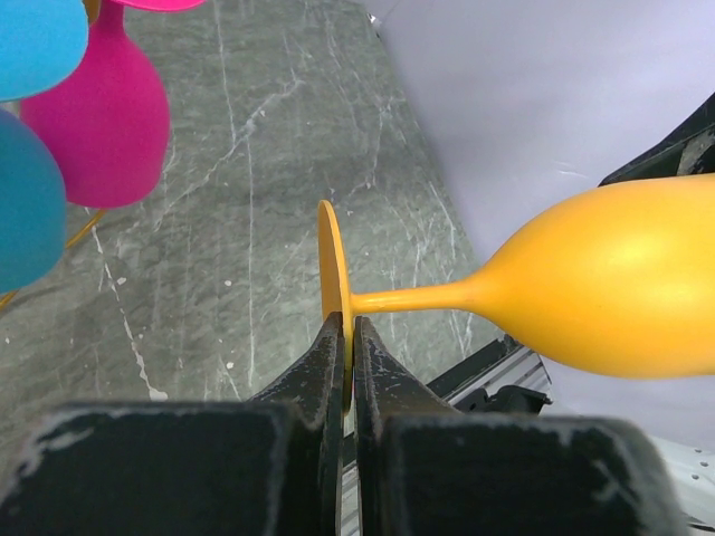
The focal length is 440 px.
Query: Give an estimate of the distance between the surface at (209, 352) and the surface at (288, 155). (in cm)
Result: 30.3 centimetres
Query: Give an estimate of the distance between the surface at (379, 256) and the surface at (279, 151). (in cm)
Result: 21.1 centimetres
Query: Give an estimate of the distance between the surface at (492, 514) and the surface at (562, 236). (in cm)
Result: 13.7 centimetres
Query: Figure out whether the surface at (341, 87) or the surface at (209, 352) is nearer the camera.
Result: The surface at (209, 352)
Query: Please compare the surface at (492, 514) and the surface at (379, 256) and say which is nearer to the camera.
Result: The surface at (492, 514)
